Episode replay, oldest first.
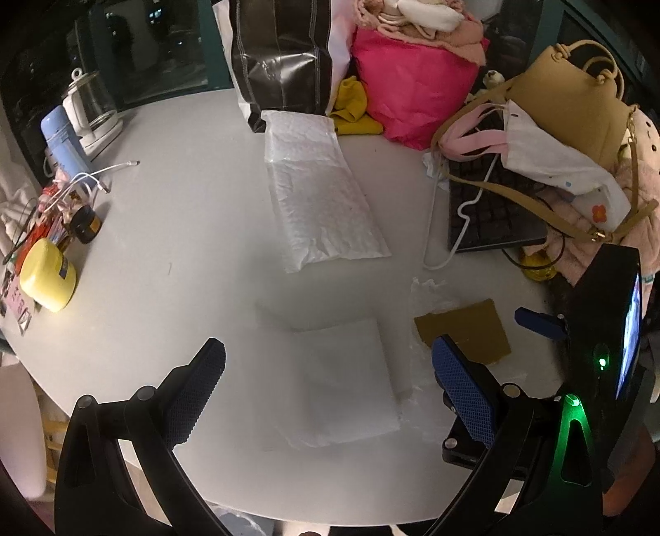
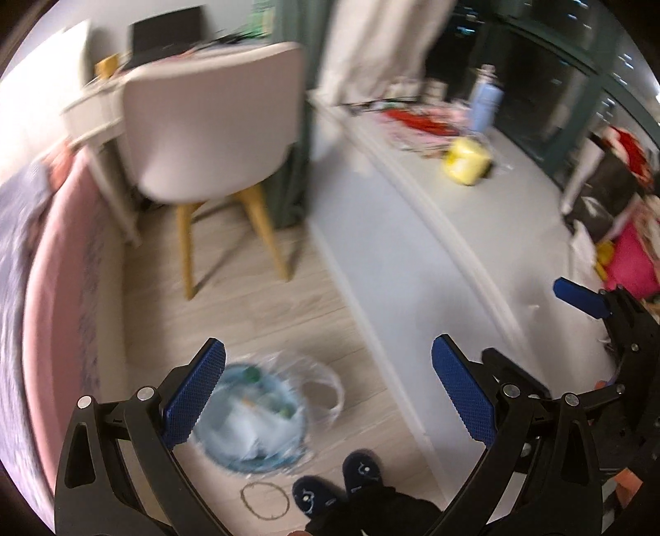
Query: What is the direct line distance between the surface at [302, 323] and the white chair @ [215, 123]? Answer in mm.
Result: 691
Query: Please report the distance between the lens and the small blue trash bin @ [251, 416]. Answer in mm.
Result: 466
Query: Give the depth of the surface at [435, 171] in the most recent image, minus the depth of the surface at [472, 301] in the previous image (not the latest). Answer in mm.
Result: 212
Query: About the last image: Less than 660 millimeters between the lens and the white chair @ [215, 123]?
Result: yes
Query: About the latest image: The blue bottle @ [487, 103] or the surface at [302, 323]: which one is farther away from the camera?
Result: surface at [302, 323]
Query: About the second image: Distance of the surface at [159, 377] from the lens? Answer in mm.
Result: 670
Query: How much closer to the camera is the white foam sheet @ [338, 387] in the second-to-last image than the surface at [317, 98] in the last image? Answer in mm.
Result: 416
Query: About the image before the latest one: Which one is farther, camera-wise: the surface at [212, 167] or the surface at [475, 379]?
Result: surface at [212, 167]
